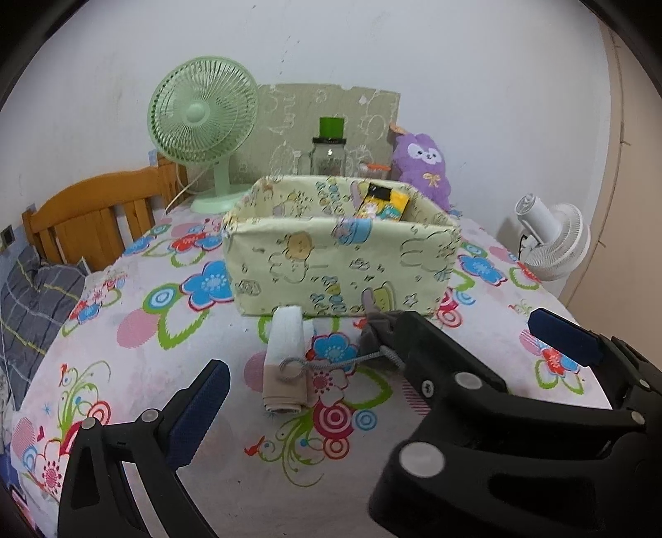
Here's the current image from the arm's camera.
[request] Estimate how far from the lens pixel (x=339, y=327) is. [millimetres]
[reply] 229 mm, roughly.
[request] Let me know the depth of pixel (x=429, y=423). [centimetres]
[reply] 5.1 cm, roughly.
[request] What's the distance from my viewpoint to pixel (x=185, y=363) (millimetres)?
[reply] It's roughly 183 mm from the lens.
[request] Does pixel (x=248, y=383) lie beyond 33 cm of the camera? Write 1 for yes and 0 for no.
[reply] 0
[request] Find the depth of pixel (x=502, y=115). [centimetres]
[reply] Its depth is about 51.3 cm.
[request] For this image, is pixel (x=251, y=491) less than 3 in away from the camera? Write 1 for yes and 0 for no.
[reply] 0
